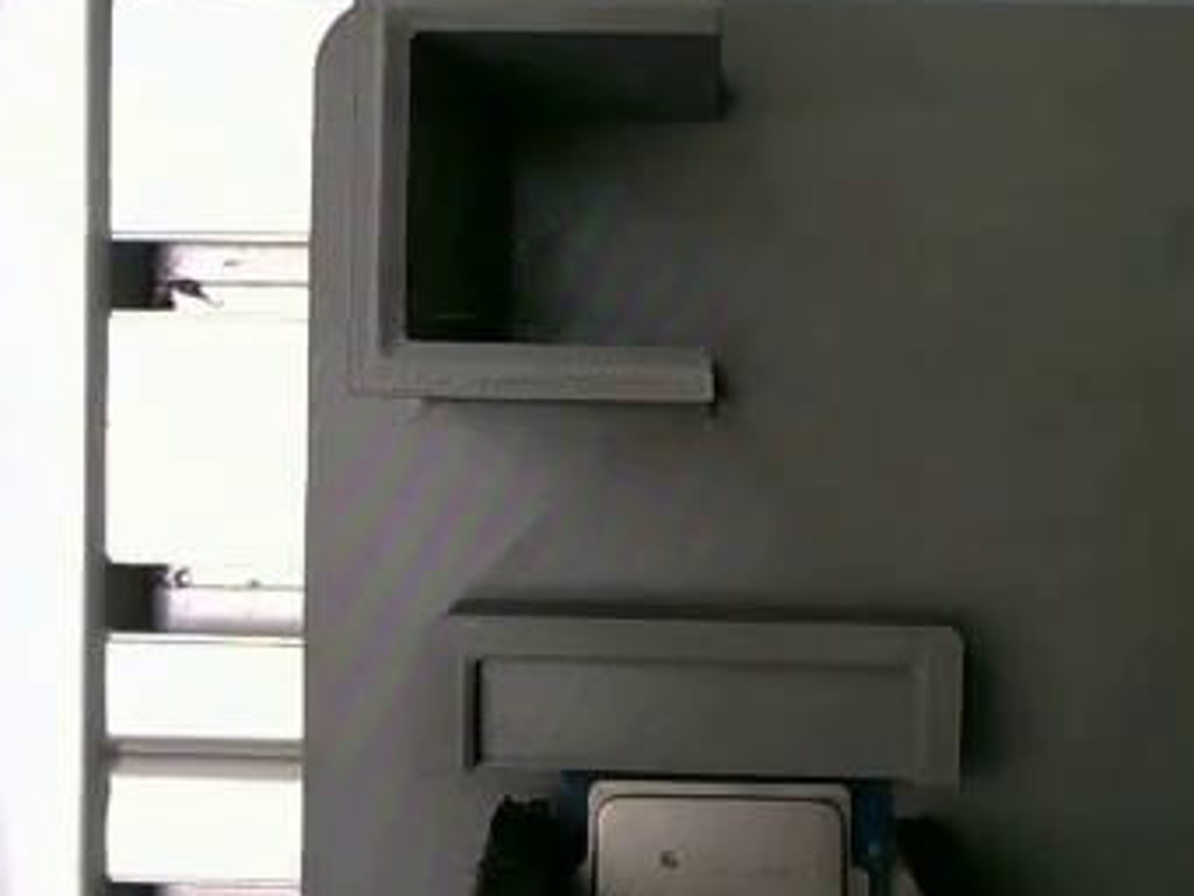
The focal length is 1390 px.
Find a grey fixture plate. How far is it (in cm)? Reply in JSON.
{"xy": [698, 698], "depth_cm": 15.4}
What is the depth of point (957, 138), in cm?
16.1
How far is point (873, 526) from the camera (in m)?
0.162
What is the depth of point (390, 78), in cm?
12.5
